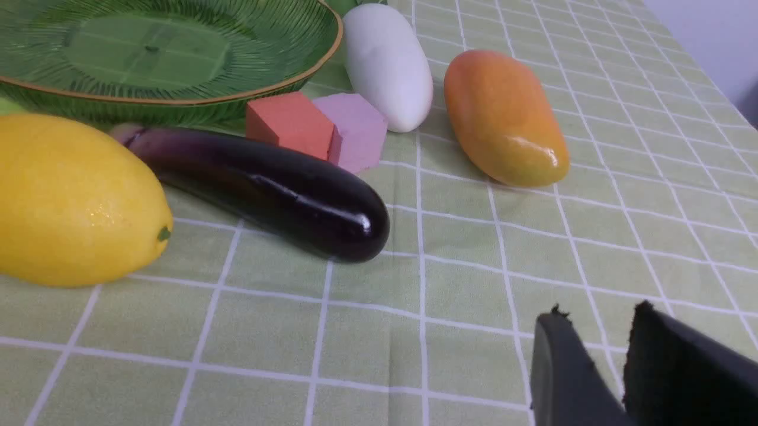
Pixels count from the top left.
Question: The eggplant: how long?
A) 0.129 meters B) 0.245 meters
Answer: A

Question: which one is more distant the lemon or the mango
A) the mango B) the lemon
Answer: A

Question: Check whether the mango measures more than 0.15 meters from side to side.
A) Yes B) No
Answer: B

